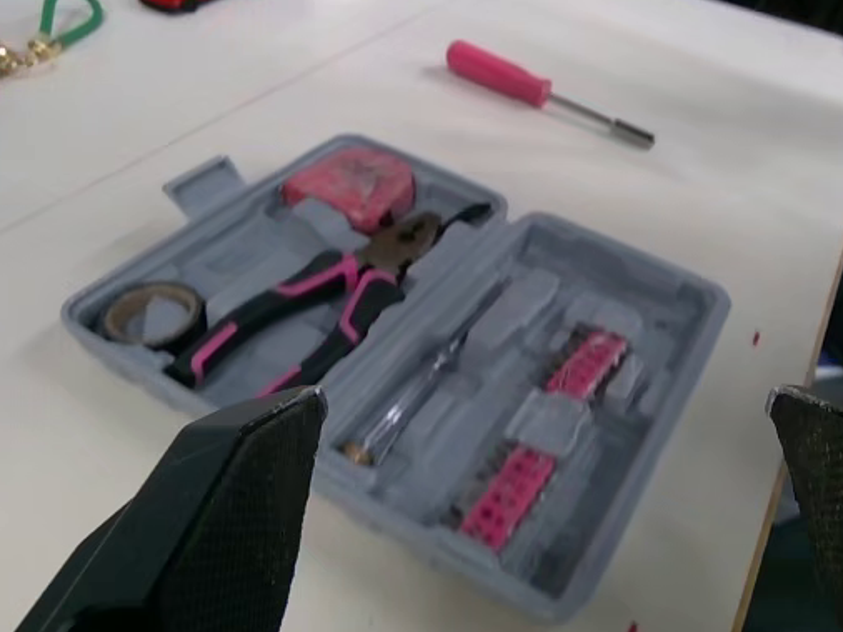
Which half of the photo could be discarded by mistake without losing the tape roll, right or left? right
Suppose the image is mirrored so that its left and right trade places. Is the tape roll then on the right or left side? right
